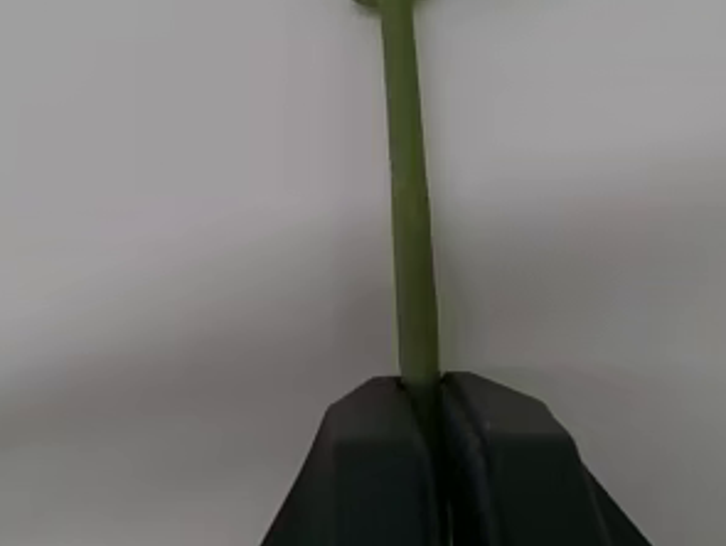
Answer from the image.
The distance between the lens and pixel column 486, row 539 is 7.0 cm.
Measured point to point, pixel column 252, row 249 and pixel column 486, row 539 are 4.5 cm apart.
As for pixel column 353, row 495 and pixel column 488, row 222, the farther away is pixel column 488, row 222.
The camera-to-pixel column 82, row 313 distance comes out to 10.2 cm.
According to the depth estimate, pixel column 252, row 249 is 10.3 cm from the camera.
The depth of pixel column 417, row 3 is 11.1 cm.
